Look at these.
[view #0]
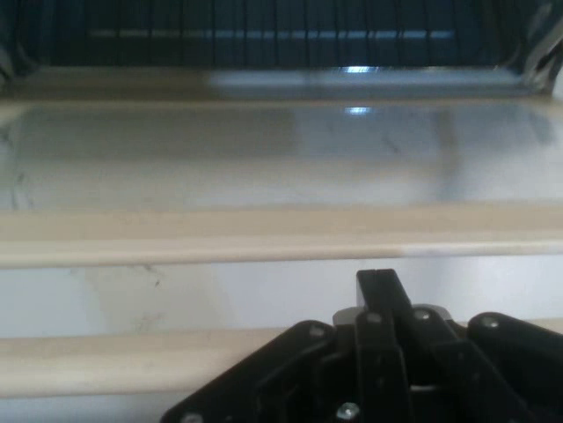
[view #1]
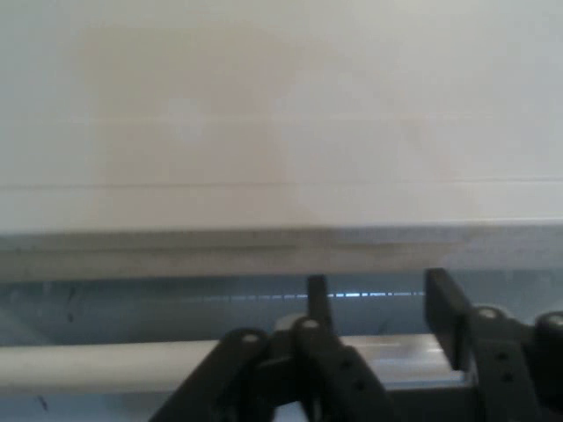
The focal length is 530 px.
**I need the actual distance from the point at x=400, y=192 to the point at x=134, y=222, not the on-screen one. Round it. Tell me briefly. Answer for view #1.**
4 inches

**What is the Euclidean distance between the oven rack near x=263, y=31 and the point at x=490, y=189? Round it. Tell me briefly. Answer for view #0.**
9 inches

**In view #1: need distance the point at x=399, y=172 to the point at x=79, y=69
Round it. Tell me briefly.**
About 6 inches apart.

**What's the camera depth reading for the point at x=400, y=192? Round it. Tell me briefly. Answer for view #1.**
8 inches.

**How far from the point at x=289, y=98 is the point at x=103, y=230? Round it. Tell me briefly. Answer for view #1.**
I get 4 inches.

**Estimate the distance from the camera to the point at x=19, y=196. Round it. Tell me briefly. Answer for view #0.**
The point at x=19, y=196 sits about 16 inches away.

